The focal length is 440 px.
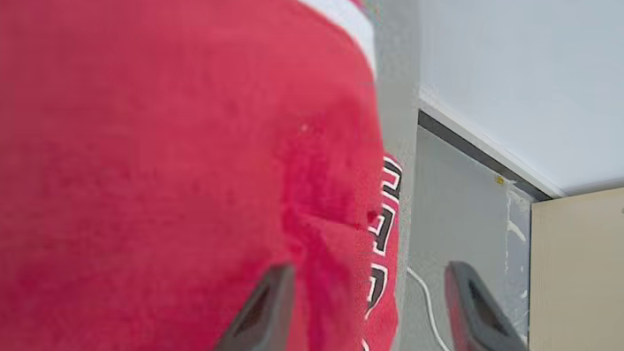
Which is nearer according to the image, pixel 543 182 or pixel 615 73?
pixel 615 73

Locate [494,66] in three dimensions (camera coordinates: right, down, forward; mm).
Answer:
(278, -166, 663)

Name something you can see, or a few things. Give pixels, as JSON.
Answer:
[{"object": "red cloth", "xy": [83, 179]}]

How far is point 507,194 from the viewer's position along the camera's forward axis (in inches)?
39.01

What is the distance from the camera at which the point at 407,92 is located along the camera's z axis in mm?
291

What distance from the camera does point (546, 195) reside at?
3.302 ft

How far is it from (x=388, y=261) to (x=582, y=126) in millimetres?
722

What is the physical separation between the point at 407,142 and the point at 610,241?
2.773ft

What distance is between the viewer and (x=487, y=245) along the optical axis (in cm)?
92.5

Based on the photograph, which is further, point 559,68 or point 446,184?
point 446,184

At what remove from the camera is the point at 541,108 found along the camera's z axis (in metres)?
0.730

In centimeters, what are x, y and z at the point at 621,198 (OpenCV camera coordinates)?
(68.1, 3.9, 86.5)

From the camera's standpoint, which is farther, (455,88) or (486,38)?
(455,88)

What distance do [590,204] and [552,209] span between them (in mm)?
88

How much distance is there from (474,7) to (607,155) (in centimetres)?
48.9

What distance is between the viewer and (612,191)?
0.885 m

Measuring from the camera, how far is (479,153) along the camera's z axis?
904mm

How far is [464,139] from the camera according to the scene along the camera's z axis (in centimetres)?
86.2
